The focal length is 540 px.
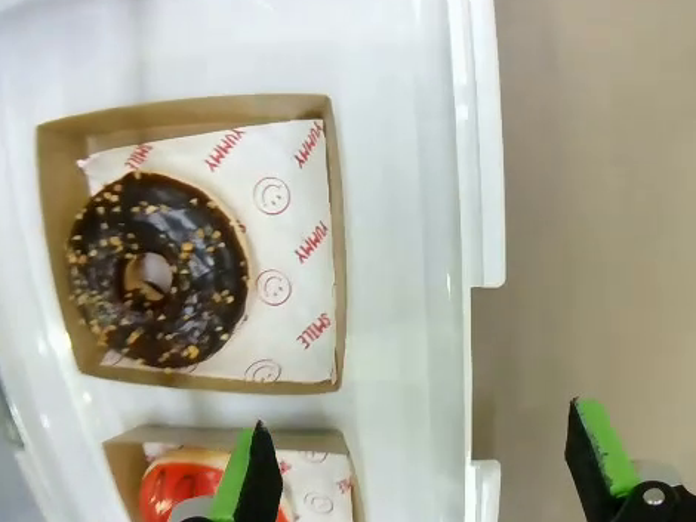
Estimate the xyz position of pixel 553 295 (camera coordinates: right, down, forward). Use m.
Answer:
(0.102, 0.017, 0.252)

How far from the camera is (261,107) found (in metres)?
0.229

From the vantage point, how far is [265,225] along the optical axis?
25.0 centimetres

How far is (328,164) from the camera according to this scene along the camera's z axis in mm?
237

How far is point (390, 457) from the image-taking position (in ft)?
0.917

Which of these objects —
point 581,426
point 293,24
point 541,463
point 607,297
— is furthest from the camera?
point 541,463

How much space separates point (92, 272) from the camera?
0.236m

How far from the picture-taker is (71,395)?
0.292 meters

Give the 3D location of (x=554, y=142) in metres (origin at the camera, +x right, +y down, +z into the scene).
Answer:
(0.095, -0.055, 0.231)

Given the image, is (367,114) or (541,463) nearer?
(367,114)

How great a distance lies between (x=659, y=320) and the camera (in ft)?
0.821

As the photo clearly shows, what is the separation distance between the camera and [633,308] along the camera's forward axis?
250 millimetres

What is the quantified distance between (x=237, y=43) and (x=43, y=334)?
0.663 feet

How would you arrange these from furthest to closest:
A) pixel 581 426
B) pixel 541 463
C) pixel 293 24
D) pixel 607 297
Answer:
pixel 541 463 → pixel 607 297 → pixel 293 24 → pixel 581 426

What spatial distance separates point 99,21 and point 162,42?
1.50 inches

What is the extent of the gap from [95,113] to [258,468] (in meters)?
0.176

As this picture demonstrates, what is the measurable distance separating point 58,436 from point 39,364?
5.3cm

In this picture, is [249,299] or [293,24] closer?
[293,24]

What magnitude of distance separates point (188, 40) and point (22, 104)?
0.104m

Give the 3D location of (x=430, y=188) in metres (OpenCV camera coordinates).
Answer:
(0.037, -0.032, 0.236)

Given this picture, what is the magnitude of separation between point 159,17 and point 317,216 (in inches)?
4.85

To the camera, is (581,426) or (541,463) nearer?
(581,426)

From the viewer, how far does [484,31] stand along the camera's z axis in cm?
19.8
